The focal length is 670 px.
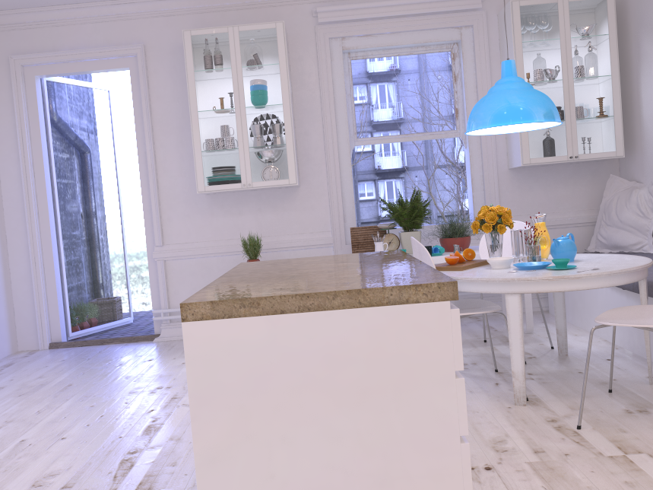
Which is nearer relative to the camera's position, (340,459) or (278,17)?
(340,459)

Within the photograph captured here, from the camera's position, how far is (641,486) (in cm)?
233

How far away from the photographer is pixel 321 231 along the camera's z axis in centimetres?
584

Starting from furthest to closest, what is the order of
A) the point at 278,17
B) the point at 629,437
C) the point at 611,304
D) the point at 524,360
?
the point at 278,17
the point at 611,304
the point at 524,360
the point at 629,437

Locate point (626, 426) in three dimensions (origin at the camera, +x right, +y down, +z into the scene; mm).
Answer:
(1282, 774, 2915)

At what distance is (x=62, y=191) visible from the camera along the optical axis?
616 cm

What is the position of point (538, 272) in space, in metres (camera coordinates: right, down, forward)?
(1.06, 0.13, 3.38)

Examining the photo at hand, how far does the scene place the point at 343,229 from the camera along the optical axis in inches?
230

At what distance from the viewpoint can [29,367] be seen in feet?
16.9

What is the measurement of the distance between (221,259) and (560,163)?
2.95 metres

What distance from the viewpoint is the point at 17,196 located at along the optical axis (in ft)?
19.1

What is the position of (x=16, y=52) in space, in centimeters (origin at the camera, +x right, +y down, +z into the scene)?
(-268, -166, 575)

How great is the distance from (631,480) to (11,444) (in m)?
2.79

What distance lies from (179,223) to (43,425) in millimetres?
2540

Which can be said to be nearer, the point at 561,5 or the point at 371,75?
the point at 561,5

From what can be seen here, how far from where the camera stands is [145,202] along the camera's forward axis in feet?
19.3

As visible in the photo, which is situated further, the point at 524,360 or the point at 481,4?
the point at 481,4

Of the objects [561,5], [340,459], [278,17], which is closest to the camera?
[340,459]

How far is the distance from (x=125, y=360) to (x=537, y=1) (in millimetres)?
4266

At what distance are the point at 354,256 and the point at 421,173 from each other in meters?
6.73

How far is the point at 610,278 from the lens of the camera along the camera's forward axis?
10.6ft

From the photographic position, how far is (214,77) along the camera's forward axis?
17.6 feet

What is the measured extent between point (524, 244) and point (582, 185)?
7.41ft
